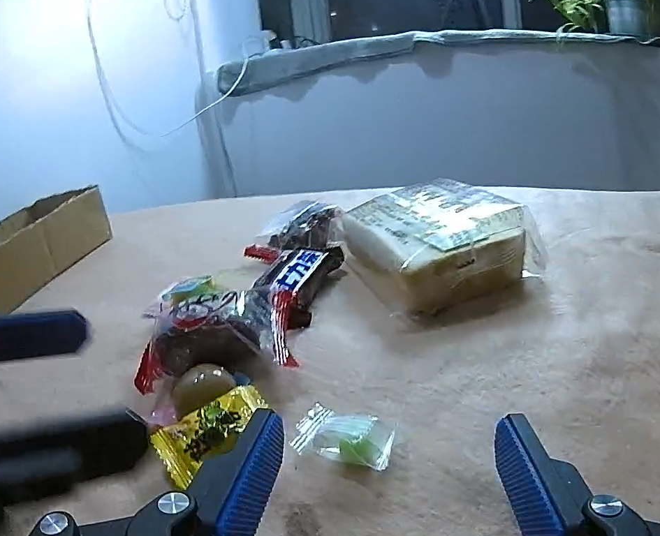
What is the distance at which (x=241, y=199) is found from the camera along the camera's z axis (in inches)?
19.00

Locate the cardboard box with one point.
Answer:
(12,253)

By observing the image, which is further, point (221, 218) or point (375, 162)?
point (375, 162)

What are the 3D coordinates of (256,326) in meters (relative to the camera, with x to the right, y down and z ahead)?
(-0.032, 0.025, 0.184)

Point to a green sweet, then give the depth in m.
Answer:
[348,447], 0.133 m

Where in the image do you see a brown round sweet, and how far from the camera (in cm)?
[201, 387], 16.3 cm

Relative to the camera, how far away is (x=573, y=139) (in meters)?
0.695

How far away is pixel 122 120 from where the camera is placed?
671mm

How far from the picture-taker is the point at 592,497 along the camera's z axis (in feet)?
0.209

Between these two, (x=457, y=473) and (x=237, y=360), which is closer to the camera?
(x=457, y=473)

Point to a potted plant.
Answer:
[621,1]

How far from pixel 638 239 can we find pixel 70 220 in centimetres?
52.3

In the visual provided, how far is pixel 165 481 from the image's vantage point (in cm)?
13.8

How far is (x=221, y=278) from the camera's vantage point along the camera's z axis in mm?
294

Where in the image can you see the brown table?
(626, 357)

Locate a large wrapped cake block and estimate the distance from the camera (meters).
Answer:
(439, 249), 0.214 meters

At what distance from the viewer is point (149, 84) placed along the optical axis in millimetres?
720

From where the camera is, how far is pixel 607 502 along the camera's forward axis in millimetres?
61

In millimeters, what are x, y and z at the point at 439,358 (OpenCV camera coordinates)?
(47, 39, 180)

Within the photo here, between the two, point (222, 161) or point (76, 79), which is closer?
point (76, 79)

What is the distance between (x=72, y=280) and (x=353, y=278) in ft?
0.913

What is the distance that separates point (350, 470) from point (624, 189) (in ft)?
2.739

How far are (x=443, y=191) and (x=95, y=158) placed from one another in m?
0.596
